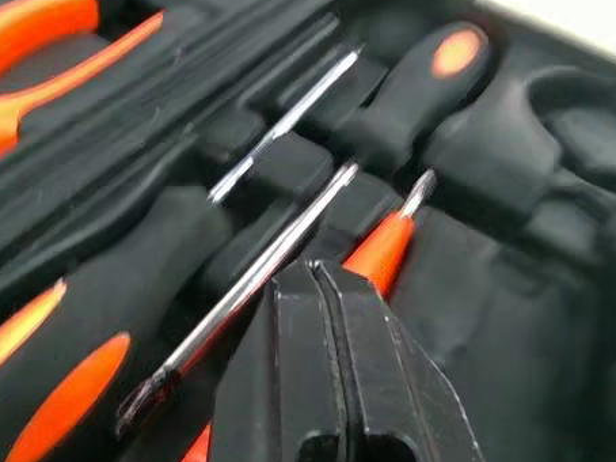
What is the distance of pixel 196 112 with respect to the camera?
14.6 centimetres

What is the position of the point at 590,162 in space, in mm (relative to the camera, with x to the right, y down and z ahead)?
(86, -21, 169)

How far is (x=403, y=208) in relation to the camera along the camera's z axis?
14.5 centimetres

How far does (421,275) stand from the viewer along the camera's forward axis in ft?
0.440

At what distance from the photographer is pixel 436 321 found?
12.6 centimetres

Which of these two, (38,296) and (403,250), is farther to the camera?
(403,250)

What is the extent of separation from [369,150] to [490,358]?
63 mm

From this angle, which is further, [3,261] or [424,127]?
[424,127]

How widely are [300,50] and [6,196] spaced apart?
100 millimetres

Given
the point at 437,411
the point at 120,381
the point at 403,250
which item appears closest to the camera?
the point at 437,411

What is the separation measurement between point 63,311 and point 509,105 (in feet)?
0.458

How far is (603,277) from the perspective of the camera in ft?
0.474

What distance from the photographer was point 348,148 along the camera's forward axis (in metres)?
0.154

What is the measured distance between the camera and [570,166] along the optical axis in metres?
0.169

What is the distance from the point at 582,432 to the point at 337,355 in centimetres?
8.4

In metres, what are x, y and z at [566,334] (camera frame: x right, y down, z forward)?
(0.066, 0.027, 0.138)

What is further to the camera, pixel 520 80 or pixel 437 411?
pixel 520 80

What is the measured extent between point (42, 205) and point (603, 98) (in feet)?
0.559

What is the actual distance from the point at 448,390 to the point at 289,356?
0.020 m

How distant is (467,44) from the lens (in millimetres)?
183

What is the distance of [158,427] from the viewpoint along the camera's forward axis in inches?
4.26

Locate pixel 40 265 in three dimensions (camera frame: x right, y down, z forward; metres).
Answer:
(-0.055, 0.007, 0.106)

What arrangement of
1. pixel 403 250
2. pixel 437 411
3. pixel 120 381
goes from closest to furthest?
pixel 437 411, pixel 120 381, pixel 403 250
